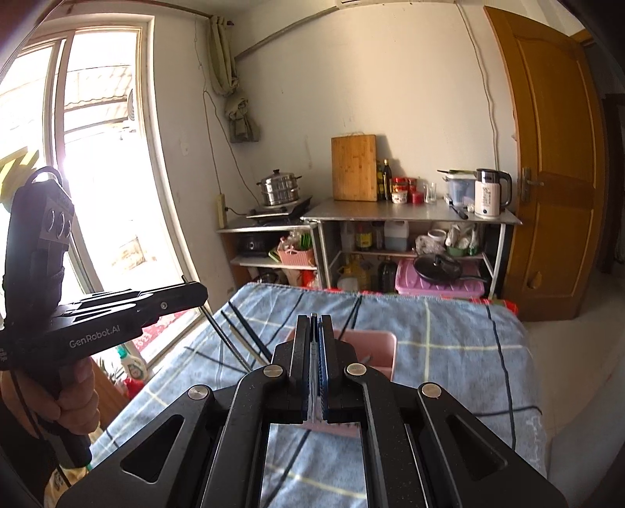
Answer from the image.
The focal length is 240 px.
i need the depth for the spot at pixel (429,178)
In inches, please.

About 53.1 in

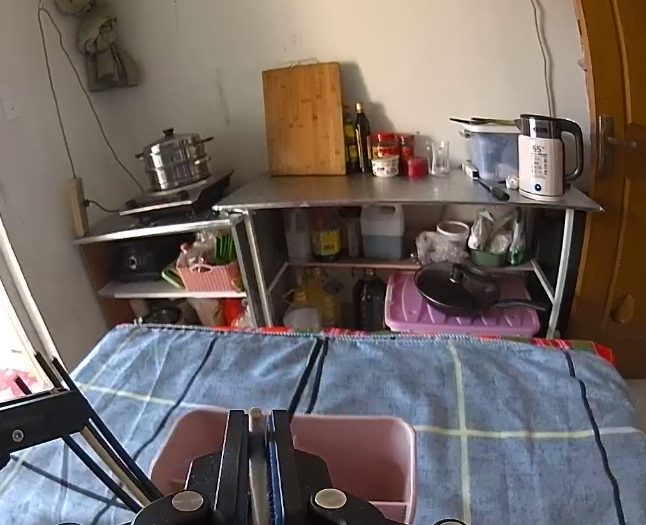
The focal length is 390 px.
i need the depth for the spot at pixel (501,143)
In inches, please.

About 46.0 in

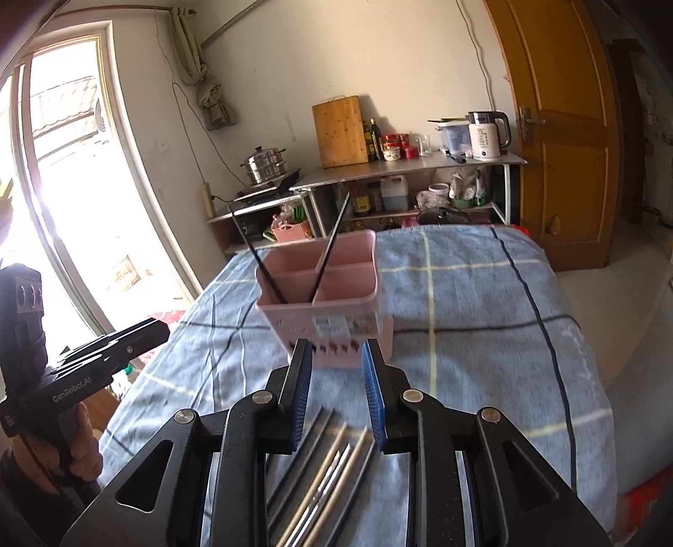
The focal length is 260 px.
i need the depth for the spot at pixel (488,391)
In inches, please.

About 9.1 in

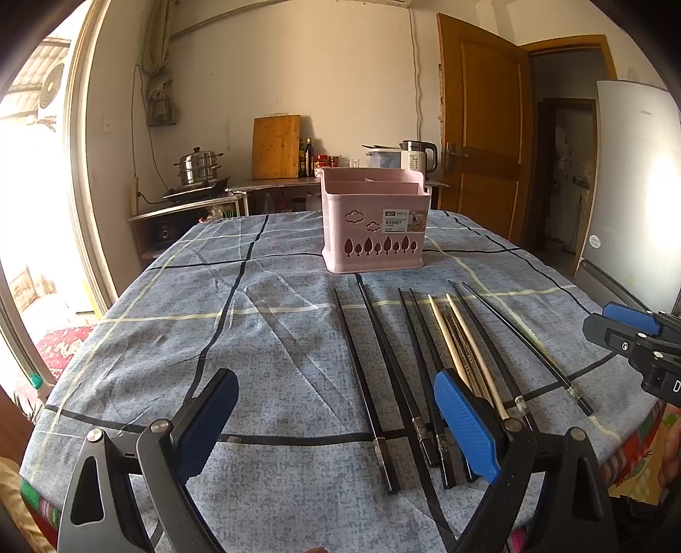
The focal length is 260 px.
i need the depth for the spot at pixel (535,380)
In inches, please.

About 7.0 in

